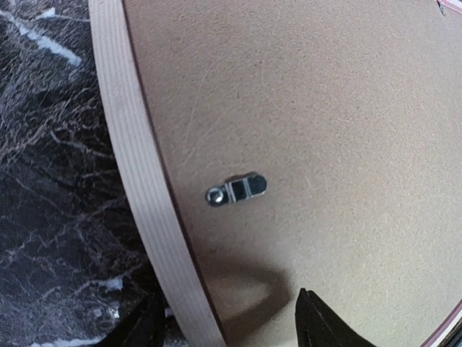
Q1. How long do you think the small metal clip seen at <247, 187> is? (Unit: centimetres)
A1. Around 2.6cm.

